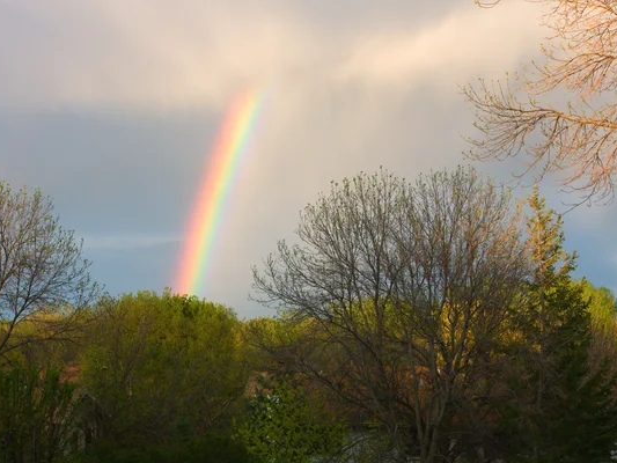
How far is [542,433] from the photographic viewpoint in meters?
21.4

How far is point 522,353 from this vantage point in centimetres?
2273

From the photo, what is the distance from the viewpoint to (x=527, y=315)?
80.2 ft

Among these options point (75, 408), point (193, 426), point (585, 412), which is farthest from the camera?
point (193, 426)

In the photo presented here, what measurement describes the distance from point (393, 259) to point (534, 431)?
7015mm

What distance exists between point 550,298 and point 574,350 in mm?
9077

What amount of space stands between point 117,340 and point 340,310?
11.9m

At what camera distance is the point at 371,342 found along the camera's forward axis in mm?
23278

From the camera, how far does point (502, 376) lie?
2280 centimetres

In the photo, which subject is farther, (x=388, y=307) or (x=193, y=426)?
(x=193, y=426)

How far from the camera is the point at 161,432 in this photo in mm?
28300

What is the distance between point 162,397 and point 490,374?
52.4 ft

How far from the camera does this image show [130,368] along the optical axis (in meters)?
28.3

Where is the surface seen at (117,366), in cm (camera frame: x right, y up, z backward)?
(-842, -594, -3016)

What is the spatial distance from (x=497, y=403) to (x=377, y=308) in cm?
497

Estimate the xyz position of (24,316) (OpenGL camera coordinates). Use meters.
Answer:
(-11.72, -3.52, -28.24)

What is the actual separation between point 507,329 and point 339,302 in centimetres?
593

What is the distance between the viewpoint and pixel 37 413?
13.5 metres

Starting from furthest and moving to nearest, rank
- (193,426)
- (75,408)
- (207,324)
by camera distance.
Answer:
1. (207,324)
2. (193,426)
3. (75,408)

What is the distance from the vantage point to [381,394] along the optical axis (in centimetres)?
2380

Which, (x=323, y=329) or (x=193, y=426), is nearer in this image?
(x=323, y=329)

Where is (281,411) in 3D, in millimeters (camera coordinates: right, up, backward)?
(-851, -5751, -21928)

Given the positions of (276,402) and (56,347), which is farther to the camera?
(56,347)
